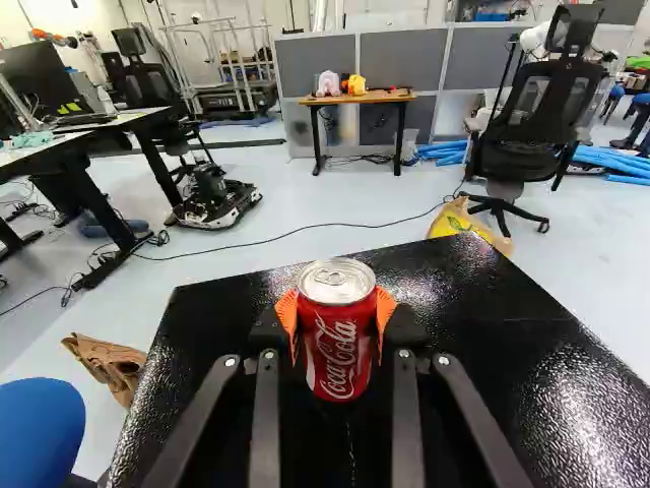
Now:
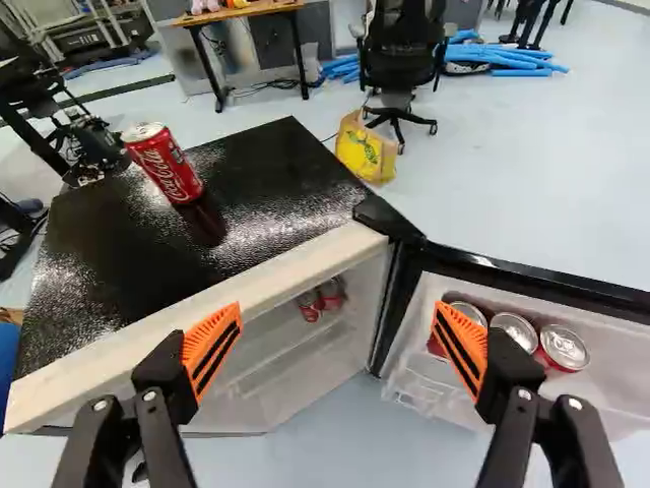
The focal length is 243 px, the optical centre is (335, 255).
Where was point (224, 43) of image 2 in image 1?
[335, 121]
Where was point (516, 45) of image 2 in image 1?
[635, 152]
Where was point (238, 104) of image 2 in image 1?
[332, 170]
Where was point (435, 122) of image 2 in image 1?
[546, 220]
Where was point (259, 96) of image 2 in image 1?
[352, 166]
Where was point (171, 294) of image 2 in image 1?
out of view
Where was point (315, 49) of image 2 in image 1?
[415, 134]
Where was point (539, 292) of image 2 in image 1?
out of view
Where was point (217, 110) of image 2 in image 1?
[314, 173]
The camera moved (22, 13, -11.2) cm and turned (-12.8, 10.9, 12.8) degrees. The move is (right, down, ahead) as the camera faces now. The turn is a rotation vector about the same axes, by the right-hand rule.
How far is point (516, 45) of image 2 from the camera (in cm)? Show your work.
Match in image 1: (635, 152)
Lens distortion: too large to triangulate
Depth by eye ≈ 258.7 cm
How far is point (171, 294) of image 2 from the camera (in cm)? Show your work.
Match in image 1: out of view, so can't triangulate
Depth by eye ≈ 27.7 cm
